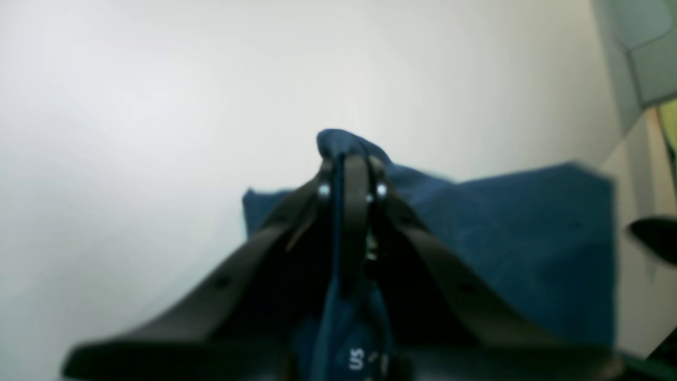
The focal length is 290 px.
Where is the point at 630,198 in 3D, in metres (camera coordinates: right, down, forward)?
(0.342, 0.006, 0.338)

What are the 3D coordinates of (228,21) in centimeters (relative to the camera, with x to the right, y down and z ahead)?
(-6.1, -9.1, 15.1)

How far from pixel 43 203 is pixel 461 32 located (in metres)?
0.291

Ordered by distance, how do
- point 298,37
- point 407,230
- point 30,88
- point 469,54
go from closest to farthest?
1. point 407,230
2. point 30,88
3. point 298,37
4. point 469,54

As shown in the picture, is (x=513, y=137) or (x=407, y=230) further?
(x=513, y=137)

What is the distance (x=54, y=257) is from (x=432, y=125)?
21.0 cm

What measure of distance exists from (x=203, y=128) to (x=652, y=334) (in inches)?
17.91

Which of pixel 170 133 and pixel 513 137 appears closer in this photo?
pixel 170 133

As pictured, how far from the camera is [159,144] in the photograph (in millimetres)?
126

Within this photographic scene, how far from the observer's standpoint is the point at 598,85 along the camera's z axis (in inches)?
14.30

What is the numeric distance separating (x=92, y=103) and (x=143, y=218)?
5.2 cm

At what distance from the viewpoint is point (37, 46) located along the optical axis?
0.112 meters

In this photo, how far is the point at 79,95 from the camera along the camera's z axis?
0.116 m

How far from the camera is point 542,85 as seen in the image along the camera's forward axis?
0.291 metres

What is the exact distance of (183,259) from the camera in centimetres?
12.1

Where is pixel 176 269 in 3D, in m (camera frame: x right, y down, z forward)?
(-0.070, 0.032, 0.119)

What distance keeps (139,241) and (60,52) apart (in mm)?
85

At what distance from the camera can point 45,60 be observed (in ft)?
0.370

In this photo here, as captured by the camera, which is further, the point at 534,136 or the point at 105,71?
the point at 534,136

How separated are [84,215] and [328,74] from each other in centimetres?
13.7

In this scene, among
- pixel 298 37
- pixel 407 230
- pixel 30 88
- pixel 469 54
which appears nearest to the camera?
pixel 407 230

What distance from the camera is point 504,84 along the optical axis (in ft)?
0.848

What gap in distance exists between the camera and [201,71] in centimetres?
14.0
